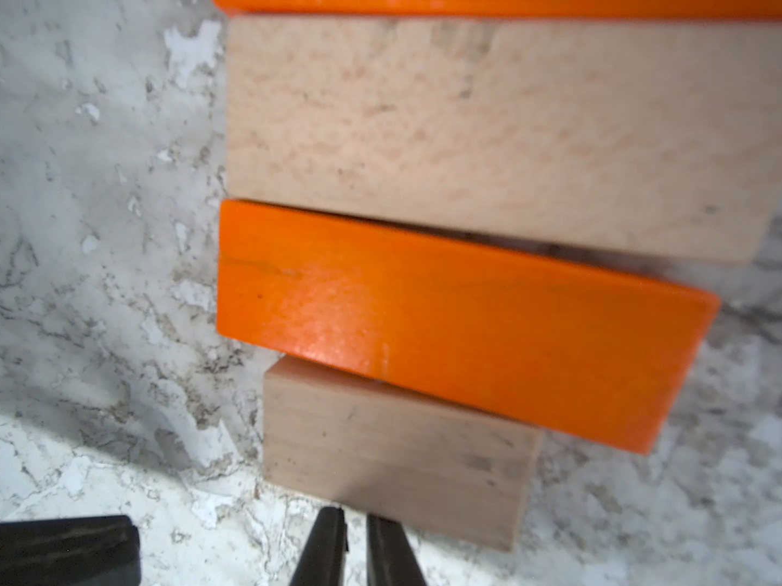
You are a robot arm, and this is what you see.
> The orange bar near (458,327): how wide in millimetres? Roughly is fine.
28 mm
> Looking at this picture, how long is the orange bar near (458,327) in millimetres? Roughly is fine.
87 mm
> Give the depth of the orange bar near (458,327) relative to the camera. Answer in millimetres. Roughly is fine.
68 mm
